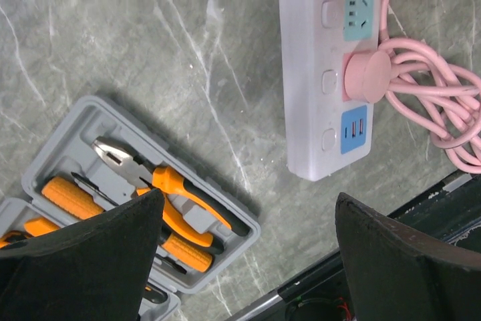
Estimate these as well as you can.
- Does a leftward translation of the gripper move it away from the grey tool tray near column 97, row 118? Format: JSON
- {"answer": false}
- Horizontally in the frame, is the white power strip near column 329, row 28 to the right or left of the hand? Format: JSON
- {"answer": "right"}
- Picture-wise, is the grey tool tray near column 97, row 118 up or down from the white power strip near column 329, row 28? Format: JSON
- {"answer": "down"}
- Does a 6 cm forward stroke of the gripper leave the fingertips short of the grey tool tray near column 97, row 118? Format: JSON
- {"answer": true}
